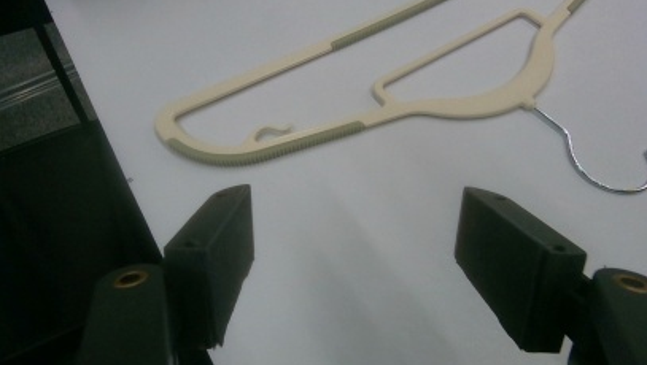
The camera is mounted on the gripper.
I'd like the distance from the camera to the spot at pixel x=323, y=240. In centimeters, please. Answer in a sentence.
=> The distance between the lens and the spot at pixel x=323, y=240 is 18.4 cm.
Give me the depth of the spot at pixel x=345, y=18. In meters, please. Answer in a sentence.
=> The spot at pixel x=345, y=18 appears at a camera distance of 0.276 m.
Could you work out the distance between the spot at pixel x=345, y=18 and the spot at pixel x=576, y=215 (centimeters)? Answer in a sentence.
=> The straight-line distance between the spot at pixel x=345, y=18 and the spot at pixel x=576, y=215 is 21.1 cm.
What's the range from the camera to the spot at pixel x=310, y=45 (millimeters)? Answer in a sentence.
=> The spot at pixel x=310, y=45 lies at roughly 260 mm from the camera.
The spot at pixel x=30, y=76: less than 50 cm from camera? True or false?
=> False.
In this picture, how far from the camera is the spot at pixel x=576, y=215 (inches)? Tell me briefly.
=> The depth of the spot at pixel x=576, y=215 is 7.4 in.
